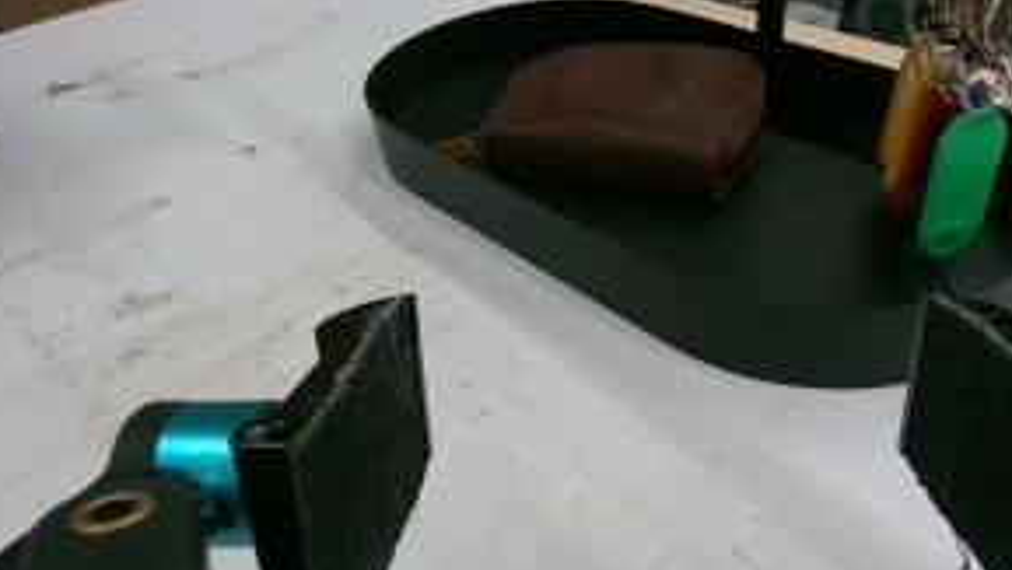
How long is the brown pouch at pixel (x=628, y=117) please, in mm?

107 millimetres or so.

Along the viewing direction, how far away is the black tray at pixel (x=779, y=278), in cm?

About 25.6 centimetres.

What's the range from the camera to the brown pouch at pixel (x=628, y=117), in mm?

289 millimetres or so.

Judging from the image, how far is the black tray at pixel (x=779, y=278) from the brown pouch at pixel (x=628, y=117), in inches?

Around 3.5 inches, point to point.

